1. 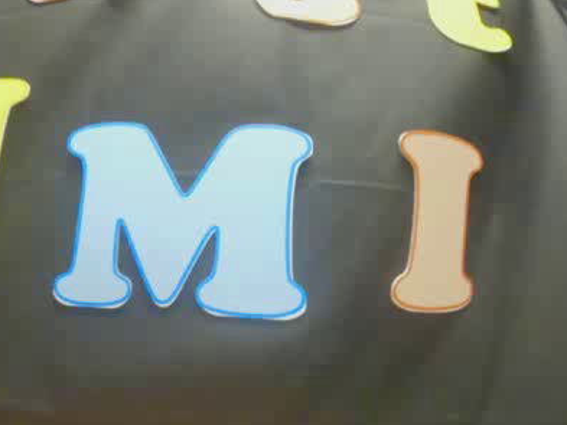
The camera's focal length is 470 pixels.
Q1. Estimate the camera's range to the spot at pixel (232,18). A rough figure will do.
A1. I'd estimate 78 cm.

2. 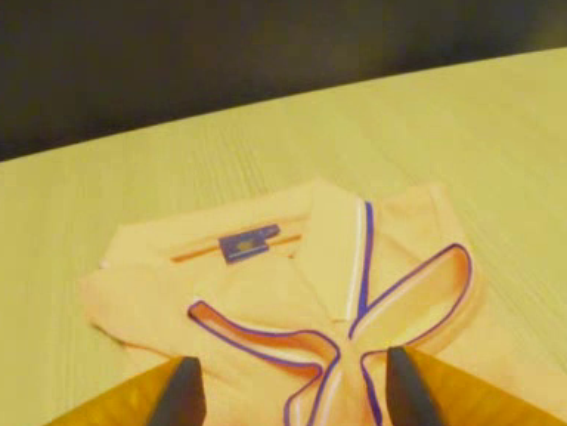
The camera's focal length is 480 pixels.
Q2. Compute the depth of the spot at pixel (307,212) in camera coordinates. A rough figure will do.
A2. Around 33 cm.

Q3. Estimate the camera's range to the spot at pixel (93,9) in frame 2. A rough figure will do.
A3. Somewhere near 42 cm.

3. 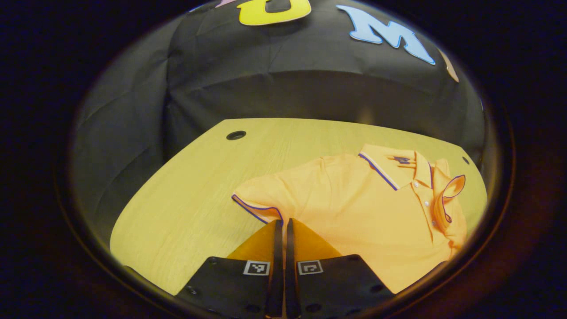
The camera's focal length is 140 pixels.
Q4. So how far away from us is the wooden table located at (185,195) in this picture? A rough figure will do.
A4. Its depth is about 20 cm.

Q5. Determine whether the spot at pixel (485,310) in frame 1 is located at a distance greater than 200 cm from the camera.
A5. No.

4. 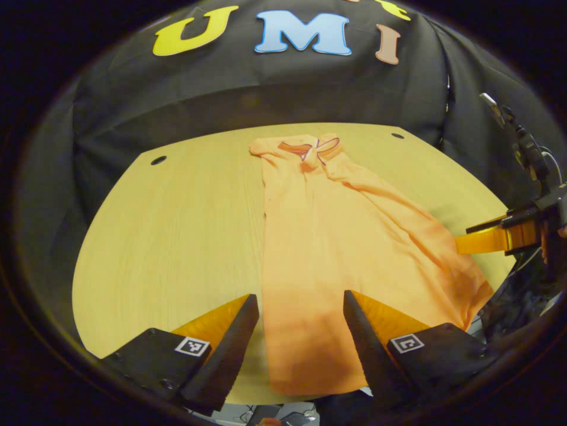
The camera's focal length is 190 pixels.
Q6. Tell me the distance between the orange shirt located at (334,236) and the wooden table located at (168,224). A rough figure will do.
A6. 28 cm or so.

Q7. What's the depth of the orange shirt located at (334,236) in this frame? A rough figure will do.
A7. The orange shirt located at (334,236) sits about 26 cm away.

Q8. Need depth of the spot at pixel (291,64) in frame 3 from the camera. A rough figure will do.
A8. Somewhere near 39 cm.

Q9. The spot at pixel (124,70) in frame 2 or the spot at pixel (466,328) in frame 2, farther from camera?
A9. The spot at pixel (124,70) in frame 2 is further.

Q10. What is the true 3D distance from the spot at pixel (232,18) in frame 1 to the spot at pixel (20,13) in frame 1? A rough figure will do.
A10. Around 41 cm, point to point.

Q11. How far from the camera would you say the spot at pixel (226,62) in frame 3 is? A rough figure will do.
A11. It's roughly 42 cm from the lens.

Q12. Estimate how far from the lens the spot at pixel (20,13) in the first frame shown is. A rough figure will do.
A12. Estimated at 74 cm.

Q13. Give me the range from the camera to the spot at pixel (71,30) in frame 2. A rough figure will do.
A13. Close to 42 cm.

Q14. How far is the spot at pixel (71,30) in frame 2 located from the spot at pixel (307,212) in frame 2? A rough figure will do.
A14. I get 33 cm.

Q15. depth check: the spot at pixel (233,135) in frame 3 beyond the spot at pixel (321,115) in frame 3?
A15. No.

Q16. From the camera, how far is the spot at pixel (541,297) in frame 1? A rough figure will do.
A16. 68 cm or so.

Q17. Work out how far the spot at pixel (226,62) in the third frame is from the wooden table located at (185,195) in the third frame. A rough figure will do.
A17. I get 59 cm.

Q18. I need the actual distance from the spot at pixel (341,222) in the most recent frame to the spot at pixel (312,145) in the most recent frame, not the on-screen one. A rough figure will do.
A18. Somewhere around 22 cm.

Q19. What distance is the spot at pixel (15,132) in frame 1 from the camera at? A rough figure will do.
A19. That's 67 cm.

